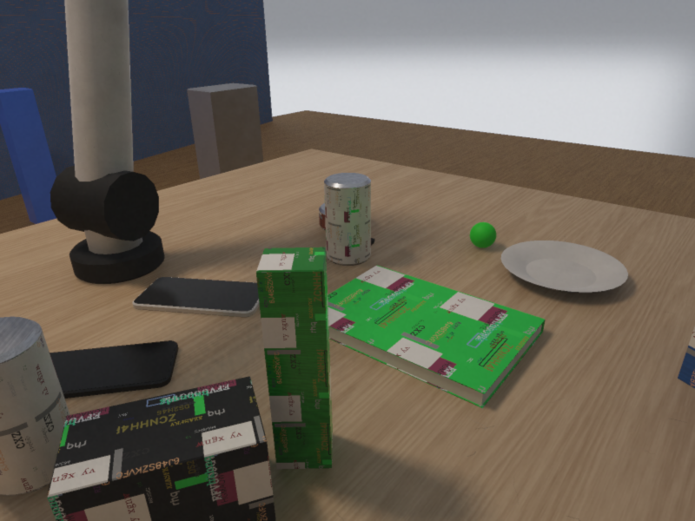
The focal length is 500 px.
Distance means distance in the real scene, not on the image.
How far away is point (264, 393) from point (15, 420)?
200 millimetres

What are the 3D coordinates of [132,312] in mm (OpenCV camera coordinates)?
(-265, 64, 621)

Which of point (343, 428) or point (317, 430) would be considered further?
point (343, 428)

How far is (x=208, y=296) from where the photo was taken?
636 mm

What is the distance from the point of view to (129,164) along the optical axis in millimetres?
683

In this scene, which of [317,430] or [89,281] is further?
[89,281]

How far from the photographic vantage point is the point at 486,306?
1.919 ft

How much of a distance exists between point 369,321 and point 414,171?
2.259 feet

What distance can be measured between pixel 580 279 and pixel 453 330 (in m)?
0.241

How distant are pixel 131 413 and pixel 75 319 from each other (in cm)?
32.3

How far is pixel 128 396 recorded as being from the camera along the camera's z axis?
480 millimetres

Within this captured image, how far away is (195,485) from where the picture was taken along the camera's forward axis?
316 millimetres

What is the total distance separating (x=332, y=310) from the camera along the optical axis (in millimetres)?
583

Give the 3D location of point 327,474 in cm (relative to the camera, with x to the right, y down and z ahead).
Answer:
(-1.6, 16.8, 39.3)

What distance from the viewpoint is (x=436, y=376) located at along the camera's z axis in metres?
0.481

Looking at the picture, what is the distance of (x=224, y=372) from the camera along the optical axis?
51.1 centimetres

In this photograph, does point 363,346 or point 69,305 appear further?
point 69,305
